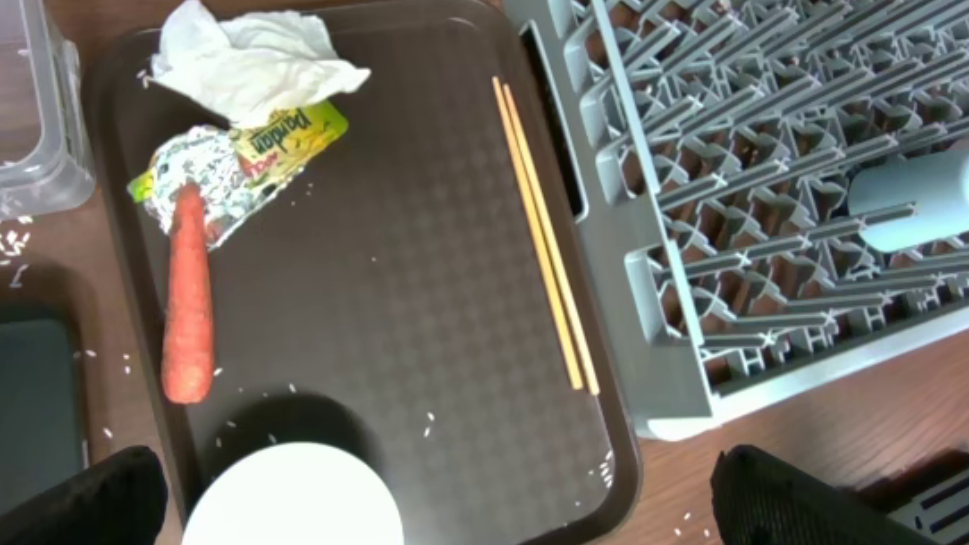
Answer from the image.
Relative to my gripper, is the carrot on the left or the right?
Left.
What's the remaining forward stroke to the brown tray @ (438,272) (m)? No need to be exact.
0.29 metres.
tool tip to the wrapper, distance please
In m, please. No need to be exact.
0.32 metres.
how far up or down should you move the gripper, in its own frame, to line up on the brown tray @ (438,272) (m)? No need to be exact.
Down 0.11 metres.
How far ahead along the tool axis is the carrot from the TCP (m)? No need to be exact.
0.23 metres.
